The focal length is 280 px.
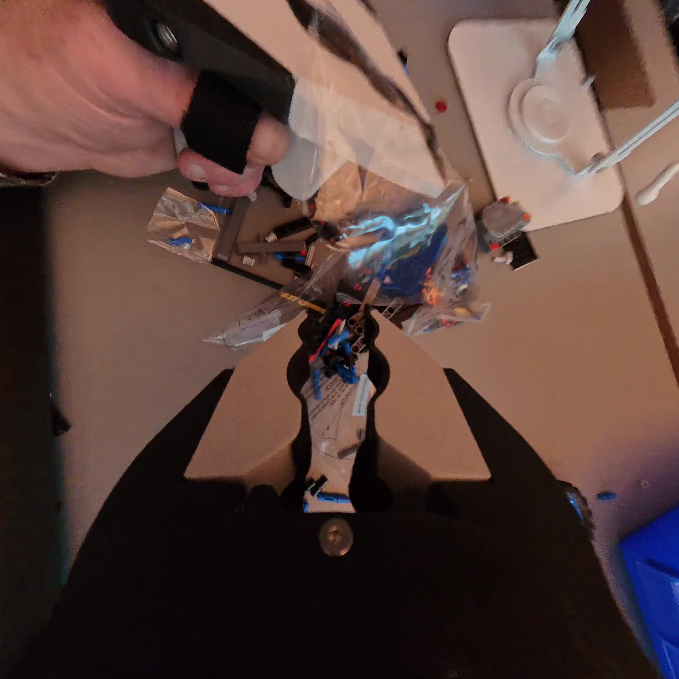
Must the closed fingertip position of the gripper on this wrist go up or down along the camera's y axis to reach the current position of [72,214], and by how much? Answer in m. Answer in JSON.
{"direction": "up", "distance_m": 0.074}

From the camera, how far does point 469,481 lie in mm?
62

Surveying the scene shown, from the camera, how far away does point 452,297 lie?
0.182 m

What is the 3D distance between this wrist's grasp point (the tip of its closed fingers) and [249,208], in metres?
0.144

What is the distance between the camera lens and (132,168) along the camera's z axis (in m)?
0.160

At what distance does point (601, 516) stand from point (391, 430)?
343mm

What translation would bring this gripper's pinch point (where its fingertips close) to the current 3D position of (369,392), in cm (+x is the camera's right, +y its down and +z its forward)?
(2.4, 5.9, 8.4)

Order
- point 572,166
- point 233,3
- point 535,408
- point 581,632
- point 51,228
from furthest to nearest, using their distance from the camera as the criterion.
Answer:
point 572,166
point 535,408
point 51,228
point 233,3
point 581,632

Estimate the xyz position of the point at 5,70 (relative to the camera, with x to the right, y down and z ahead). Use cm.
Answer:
(-13.2, -10.6, 11.2)

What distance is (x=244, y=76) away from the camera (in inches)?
3.41

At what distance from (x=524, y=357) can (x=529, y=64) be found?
1.054ft

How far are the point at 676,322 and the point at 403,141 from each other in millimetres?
426

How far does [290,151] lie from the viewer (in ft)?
0.398

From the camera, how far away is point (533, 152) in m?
0.300

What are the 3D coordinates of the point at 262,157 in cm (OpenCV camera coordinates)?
(-3.3, -7.7, 12.0)

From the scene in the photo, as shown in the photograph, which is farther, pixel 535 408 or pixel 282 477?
pixel 535 408

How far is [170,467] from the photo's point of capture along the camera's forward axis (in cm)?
6.4

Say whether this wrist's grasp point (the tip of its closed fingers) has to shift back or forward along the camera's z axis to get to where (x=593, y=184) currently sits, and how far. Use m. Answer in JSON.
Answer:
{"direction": "forward", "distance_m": 0.162}

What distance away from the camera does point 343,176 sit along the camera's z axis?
0.116m

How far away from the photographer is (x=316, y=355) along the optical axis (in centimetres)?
19.0

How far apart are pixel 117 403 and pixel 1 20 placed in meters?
0.190

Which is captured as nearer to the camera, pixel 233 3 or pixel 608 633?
pixel 608 633

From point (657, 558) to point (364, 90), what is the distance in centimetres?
40.6

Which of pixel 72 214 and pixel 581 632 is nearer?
pixel 581 632

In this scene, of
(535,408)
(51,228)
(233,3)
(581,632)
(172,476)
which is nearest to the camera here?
(581,632)

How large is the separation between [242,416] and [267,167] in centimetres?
22.2

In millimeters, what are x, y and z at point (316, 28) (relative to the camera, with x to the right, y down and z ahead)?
(-8, -112, 102)
